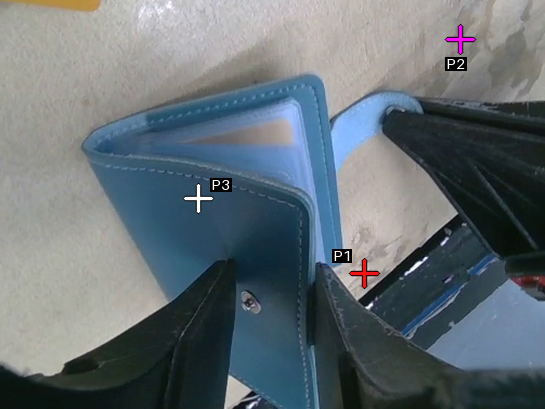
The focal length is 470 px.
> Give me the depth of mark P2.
19.9 centimeters
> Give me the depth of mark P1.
27.5 centimeters
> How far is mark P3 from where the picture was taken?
13.2 centimeters
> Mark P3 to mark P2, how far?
14.2 centimeters
